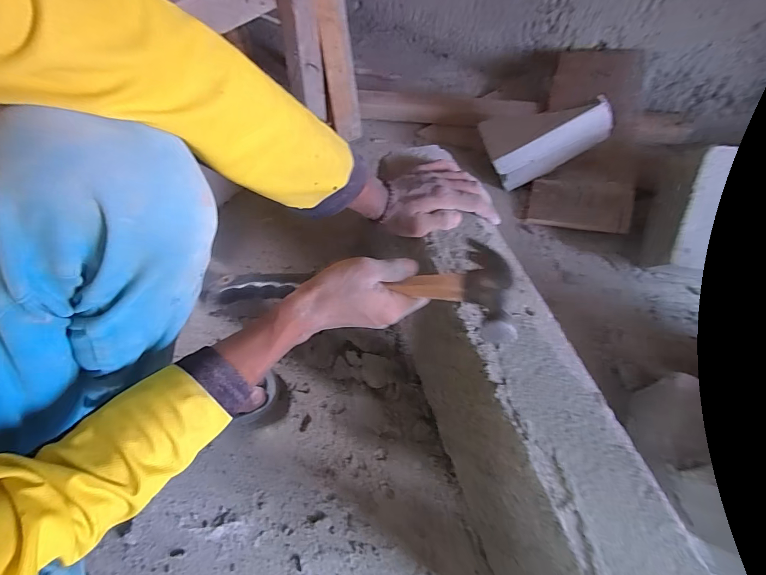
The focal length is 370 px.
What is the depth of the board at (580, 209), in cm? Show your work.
Edge pixels: (527, 198), (633, 210)
Real size: about 21.5 cm
Apparent size = sqrt((633 - 527)^2 + (210 - 198)^2) = 107 px
Depth = focal length * real size / apparent size = 370 * 21.5 / 107 = 74.3 cm
